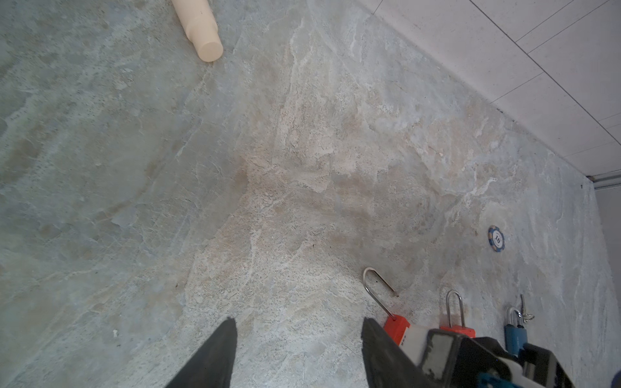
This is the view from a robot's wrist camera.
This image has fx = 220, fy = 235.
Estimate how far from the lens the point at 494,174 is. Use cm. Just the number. 40.5
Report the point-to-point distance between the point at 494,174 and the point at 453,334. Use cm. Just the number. 41.4
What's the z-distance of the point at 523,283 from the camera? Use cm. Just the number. 37.4
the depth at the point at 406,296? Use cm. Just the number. 26.8
